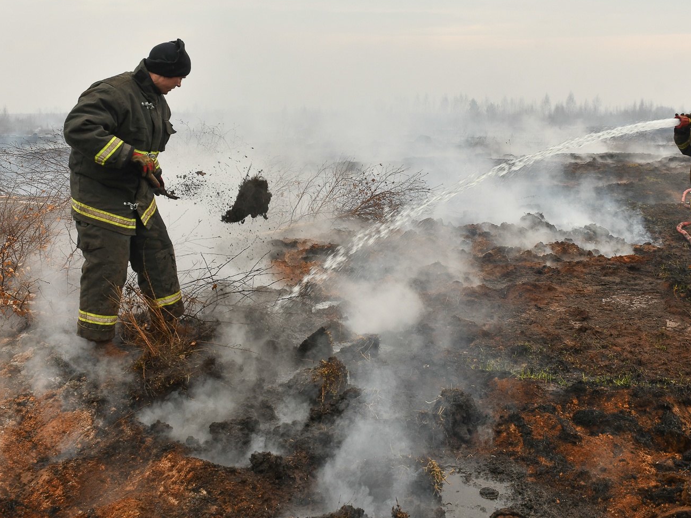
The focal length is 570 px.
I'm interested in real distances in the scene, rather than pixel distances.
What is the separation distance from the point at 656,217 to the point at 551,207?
6.32 feet

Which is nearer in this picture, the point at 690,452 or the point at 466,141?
the point at 690,452

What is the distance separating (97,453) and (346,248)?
16.2ft

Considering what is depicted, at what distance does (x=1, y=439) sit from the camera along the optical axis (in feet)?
10.7

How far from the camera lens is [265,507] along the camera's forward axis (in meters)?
2.78

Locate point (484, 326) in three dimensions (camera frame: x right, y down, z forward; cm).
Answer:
(127, 62, 513)

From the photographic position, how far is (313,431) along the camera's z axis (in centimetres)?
336

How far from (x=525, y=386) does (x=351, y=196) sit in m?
5.96

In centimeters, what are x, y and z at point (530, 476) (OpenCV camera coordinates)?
(104, 123, 312)

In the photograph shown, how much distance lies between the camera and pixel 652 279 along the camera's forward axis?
250 inches

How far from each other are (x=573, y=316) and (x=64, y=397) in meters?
4.23

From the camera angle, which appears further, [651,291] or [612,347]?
[651,291]

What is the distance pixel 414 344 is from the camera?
4704 mm

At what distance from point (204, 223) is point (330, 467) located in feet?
16.0

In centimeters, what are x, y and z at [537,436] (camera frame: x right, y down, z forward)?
(118, 110, 341)

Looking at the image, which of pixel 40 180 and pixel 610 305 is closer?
pixel 610 305

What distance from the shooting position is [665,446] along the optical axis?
10.4ft

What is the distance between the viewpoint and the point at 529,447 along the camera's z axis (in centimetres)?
334

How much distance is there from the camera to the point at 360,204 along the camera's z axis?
9.27m

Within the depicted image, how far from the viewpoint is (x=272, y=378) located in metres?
4.00

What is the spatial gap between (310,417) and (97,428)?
3.89ft

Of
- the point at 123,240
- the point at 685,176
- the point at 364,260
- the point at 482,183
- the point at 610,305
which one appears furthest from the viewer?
the point at 685,176

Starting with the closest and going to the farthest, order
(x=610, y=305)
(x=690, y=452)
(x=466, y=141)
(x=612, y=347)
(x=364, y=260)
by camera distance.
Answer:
1. (x=690, y=452)
2. (x=612, y=347)
3. (x=610, y=305)
4. (x=364, y=260)
5. (x=466, y=141)
